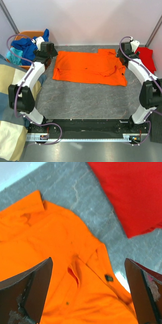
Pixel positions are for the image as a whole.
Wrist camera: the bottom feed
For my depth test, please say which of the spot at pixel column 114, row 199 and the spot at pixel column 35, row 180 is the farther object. the spot at pixel column 35, row 180
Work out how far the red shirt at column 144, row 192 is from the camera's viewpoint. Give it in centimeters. about 28.8 centimeters
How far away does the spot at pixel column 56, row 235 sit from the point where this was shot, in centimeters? about 32.5 centimeters
